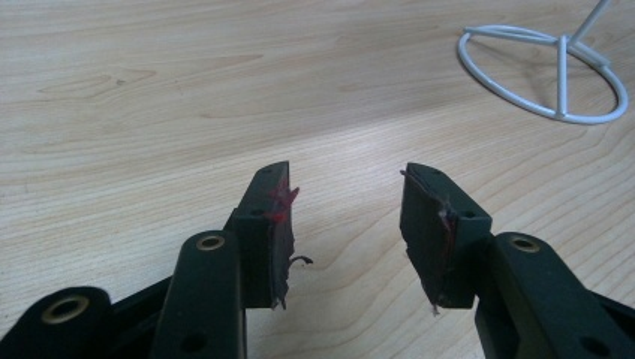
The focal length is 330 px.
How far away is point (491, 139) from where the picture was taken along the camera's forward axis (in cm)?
20.6

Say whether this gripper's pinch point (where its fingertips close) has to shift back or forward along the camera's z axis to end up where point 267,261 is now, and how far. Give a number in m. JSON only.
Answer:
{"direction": "back", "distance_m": 0.039}

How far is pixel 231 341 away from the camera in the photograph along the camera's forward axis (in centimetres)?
4.7

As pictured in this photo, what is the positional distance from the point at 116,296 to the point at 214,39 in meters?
0.188

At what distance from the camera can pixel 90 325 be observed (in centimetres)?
5.1

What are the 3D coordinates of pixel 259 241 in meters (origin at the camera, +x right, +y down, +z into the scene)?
(-0.013, 0.014, 0.073)

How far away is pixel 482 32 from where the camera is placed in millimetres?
290

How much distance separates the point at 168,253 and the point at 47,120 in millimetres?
107

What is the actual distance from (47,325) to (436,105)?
224 mm

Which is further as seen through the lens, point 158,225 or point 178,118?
point 178,118

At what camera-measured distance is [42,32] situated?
215 millimetres

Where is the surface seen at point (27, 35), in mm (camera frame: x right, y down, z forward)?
(-190, -95, 212)

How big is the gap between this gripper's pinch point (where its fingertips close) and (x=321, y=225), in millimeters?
39

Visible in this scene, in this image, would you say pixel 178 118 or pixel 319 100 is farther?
pixel 319 100

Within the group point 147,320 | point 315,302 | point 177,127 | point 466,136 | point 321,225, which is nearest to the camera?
point 147,320

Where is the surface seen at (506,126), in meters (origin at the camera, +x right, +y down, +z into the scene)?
(0.127, -0.036, 0.218)

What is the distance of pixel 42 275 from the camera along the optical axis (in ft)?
0.394

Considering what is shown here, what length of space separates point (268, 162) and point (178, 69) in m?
0.098

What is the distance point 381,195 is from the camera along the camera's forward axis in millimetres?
165

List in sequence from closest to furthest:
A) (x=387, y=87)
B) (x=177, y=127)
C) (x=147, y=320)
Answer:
1. (x=147, y=320)
2. (x=177, y=127)
3. (x=387, y=87)

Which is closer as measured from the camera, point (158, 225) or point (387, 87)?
point (158, 225)

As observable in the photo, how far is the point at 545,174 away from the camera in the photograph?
19.2 centimetres

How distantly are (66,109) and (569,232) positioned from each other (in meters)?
0.274

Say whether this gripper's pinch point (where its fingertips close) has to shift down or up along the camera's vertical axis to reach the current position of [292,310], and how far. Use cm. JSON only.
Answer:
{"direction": "down", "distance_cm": 4.2}

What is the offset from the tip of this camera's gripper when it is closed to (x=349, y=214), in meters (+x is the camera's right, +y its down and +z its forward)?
(0.006, 0.009, 0.042)

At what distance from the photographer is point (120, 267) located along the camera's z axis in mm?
126

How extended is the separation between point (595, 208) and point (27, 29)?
36.8 centimetres
